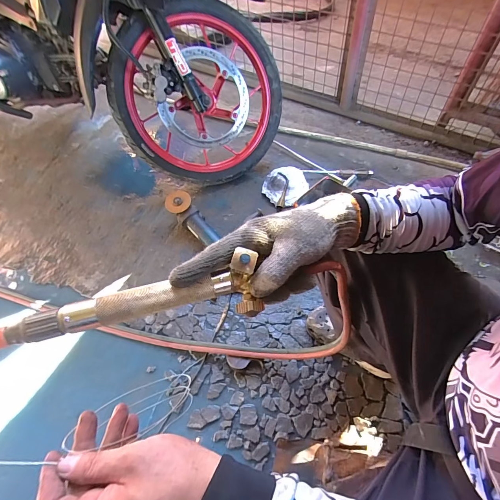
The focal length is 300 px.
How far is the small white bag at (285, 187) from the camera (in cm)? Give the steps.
Edge pixels: (261, 188), (309, 188)
True span ≈ 17.5 cm
Span in the image = 309 - 261 = 48 px
Depth = focal length * true span / span in the image = 300 * 17.5 / 48 = 109.4 cm
